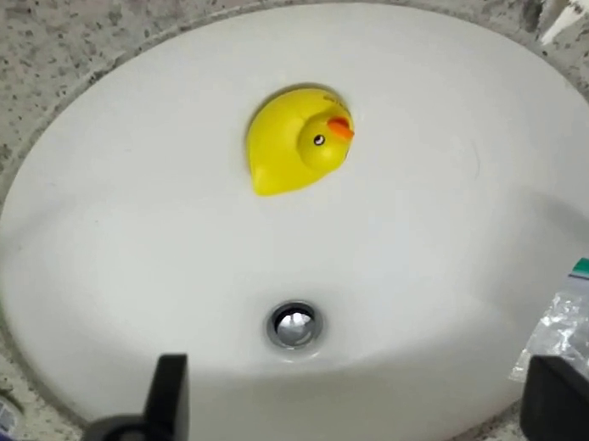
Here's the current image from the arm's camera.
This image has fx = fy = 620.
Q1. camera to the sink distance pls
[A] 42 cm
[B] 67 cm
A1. [A]

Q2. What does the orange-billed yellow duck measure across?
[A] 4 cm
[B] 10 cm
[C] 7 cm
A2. [C]

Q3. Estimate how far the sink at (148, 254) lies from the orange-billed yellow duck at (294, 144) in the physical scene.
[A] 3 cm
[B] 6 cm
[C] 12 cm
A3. [C]

